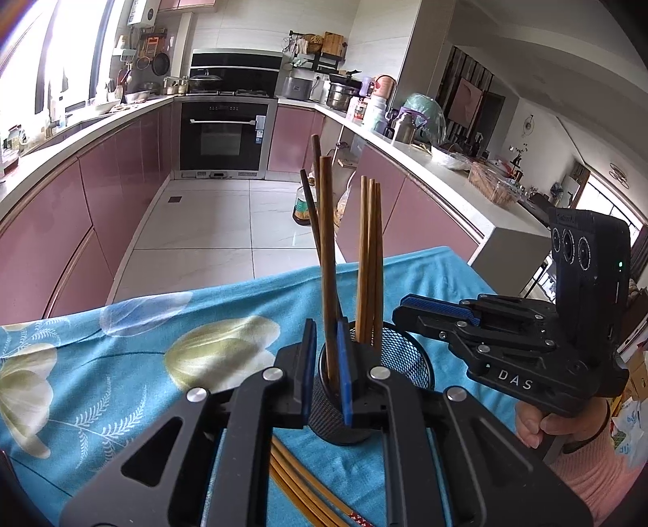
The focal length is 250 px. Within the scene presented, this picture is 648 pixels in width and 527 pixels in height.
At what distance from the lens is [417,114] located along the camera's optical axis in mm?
1107

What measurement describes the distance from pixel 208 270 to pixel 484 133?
4364 mm

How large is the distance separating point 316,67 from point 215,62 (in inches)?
41.00

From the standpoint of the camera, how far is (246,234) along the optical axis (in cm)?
158.1

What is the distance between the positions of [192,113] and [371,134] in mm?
1569

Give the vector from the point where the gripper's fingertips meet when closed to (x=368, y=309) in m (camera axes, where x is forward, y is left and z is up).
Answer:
(0.051, -0.032, 0.000)

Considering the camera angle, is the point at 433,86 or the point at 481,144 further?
the point at 481,144

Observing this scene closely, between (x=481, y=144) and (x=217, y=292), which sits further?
(x=481, y=144)

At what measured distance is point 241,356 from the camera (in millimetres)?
239

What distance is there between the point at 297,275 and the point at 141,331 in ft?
0.711

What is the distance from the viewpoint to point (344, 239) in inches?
57.34

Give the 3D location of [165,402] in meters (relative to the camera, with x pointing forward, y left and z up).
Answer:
(0.172, 0.153, -0.134)

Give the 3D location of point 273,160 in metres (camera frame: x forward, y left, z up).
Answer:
(2.146, 0.492, 0.937)

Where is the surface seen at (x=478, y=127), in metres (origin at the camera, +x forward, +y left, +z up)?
(3.019, -2.450, 2.165)

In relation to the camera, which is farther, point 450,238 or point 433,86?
point 433,86

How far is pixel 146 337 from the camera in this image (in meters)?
0.213

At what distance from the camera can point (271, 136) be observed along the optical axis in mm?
1973

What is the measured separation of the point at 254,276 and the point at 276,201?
34.43 inches

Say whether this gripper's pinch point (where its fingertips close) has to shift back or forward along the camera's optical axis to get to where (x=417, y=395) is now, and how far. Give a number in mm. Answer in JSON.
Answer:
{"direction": "back", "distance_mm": 63}

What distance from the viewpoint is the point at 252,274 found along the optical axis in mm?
1342

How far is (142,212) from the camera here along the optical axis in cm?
130.9

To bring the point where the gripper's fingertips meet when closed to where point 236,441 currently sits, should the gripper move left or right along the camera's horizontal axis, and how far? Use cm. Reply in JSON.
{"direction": "left", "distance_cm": 2.3}

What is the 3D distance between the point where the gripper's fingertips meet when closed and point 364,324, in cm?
6.0

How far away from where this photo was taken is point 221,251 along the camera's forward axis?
1409 mm

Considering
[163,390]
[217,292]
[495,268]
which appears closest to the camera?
[163,390]

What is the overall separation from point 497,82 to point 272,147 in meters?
3.824

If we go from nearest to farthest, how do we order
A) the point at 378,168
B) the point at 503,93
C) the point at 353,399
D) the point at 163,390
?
the point at 353,399 → the point at 163,390 → the point at 378,168 → the point at 503,93
